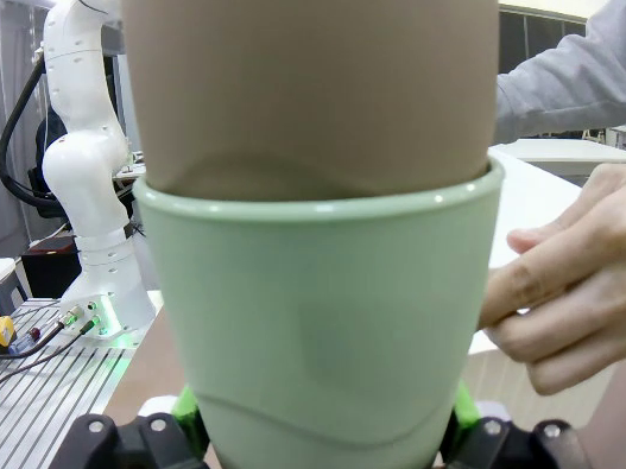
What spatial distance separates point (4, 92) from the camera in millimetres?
3294

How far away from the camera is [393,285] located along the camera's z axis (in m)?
0.062

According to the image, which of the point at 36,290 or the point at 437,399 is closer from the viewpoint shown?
the point at 437,399

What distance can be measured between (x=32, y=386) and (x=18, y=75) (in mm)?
4427

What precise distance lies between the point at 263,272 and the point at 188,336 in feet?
0.082

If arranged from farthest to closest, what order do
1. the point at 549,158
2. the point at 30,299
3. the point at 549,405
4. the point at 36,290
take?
1. the point at 36,290
2. the point at 549,158
3. the point at 30,299
4. the point at 549,405

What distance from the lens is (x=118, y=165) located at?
0.744 m

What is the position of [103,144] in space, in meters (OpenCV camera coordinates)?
(-0.369, -0.160, 0.679)

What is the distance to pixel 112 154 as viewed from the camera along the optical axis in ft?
2.336

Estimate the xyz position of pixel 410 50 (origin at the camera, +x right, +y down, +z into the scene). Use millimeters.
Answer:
(13, -25, 53)

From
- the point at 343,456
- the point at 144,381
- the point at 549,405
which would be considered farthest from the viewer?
the point at 144,381

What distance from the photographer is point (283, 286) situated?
0.061 m

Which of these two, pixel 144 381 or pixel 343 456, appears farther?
pixel 144 381

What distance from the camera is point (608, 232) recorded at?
0.119 m

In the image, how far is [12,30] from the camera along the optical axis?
330.4 centimetres

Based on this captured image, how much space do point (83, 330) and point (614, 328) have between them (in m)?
0.810

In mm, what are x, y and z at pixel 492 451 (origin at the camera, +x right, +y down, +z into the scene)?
(41, 49, 82)

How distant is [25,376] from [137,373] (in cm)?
38.7

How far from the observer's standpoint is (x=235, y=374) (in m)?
0.072

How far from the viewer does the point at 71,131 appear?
0.676 m

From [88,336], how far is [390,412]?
2.703ft

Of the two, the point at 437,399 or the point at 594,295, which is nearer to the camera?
the point at 437,399
